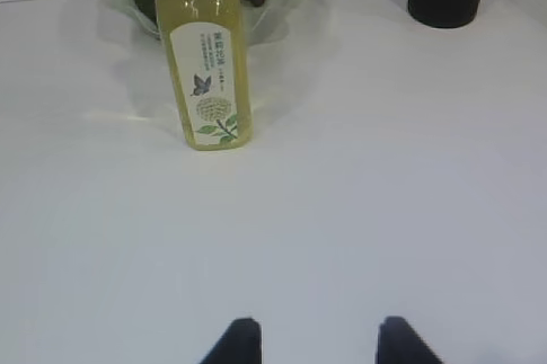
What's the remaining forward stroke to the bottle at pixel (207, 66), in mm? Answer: Approx. 332 mm.
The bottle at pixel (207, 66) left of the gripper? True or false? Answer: True.
